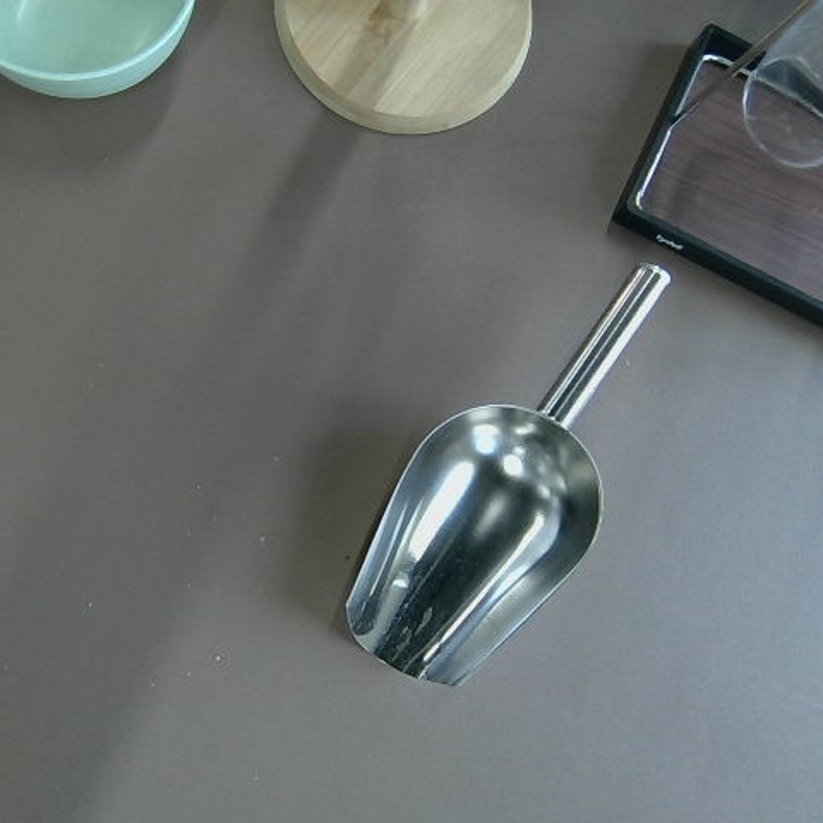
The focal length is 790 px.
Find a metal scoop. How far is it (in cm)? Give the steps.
Position in the image: (492, 513)
Edges: (458, 415), (597, 522)
Span in pixels = sqrt((597 - 458)^2 + (522 - 415)^2) = 175 px
Real span ≈ 8.5 cm
Depth = focal length * real span / span in pixels = 790 * 8.5 / 175 = 38.4 cm
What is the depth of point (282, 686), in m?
0.404
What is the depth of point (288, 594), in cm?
41.2
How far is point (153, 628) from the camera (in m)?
0.404
